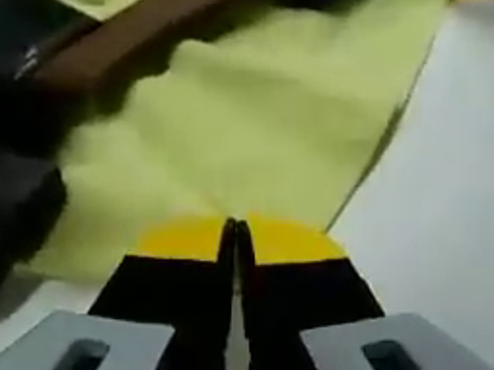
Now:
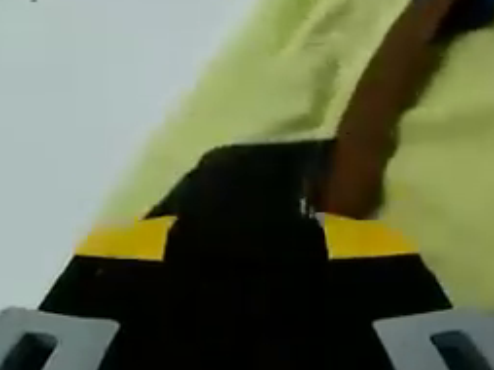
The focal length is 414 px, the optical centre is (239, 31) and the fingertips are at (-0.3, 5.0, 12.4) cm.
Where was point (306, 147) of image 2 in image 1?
[69, 12]
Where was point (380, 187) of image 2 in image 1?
[124, 94]
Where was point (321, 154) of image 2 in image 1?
[81, 28]
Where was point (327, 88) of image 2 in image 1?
out of view
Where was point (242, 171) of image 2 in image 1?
out of view
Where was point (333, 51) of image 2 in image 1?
out of view
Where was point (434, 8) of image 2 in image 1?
out of view
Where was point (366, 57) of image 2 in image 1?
out of view
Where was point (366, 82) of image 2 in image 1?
out of view
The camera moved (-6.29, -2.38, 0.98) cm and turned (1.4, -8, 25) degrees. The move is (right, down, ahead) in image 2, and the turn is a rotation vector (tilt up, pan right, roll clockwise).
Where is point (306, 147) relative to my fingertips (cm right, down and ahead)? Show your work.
Same point in image 1: (69, 12)
Lens distortion: noticeable, but triangulation still works here
Without the rotation = (69, 12) rotated by (-1.4, 8, -25) degrees = (141, 81)
Shift in x = 141 - 306 = -165 px
Pixels from centre = 141 - 239 = -98 px
Depth = (focal length * move right - pixels from centre * move ahead) / shift = (414 * (-6.29) - (-98) * 0.98) / (-165) = (-2604.06 - (-96.04)) / (-165) = -2508.02 / (-165) = 15.2 cm
Right of the camera = (x - centre x) * depth / focal length = (306 - 239) * 15.2 / 414 = 2.5 cm
Down from the camera = (y - centre y) * depth / focal length = (147 - 31) * 15.2 / 414 = 4.3 cm
From the fingertips = (right, down, depth) - fingertips = (2.5, 4.3, 15.2) - (-0.3, 5.0, 12.4) = (2.8, -0.7, 2.8) cm
Between the fingers? no
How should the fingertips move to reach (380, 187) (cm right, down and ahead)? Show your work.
Same point in image 1: (124, 94)
Lens distortion: too large to triangulate
Depth ≈ 15.0 cm
Right of the camera ≈ 5.6 cm
Down from the camera ≈ 6.2 cm
From the fingertips = (right, down, depth) - fingertips = (5.6, 6.2, 15.0) - (-0.3, 5.0, 12.4) = (5.9, 1.2, 2.6) cm
Between the fingers? no
